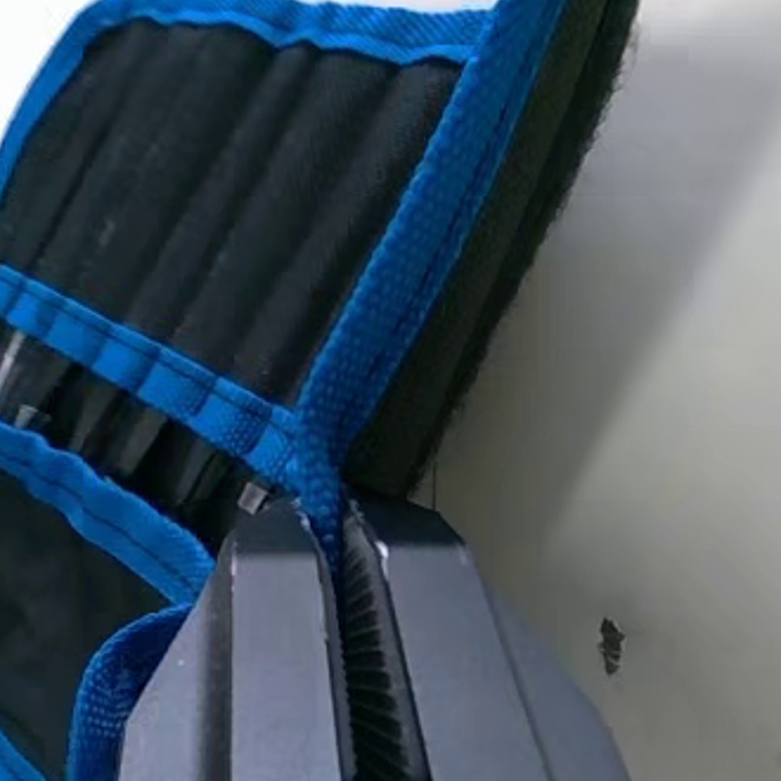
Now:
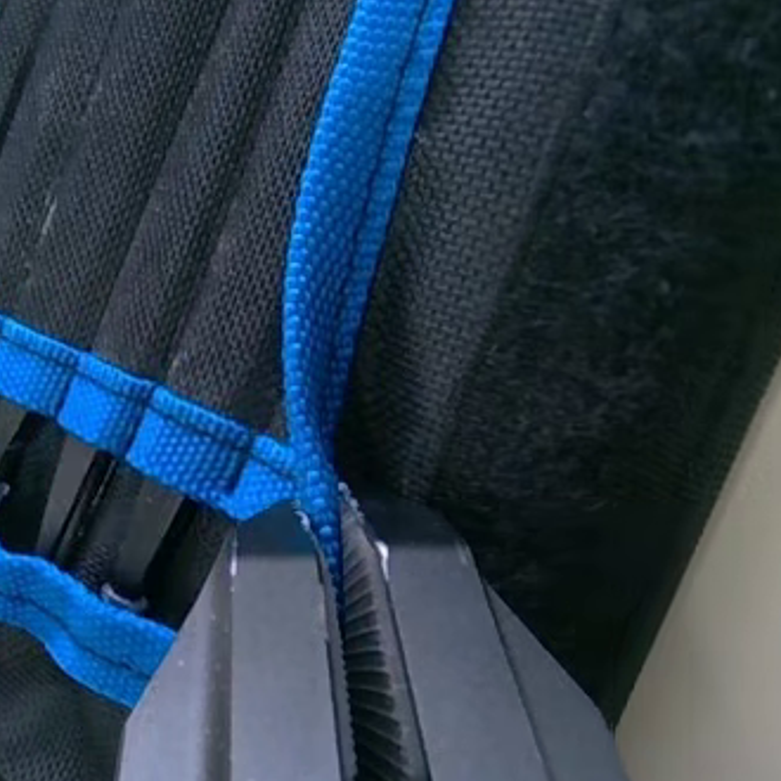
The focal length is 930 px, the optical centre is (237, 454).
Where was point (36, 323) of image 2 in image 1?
[87, 301]
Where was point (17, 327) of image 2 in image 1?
[73, 304]
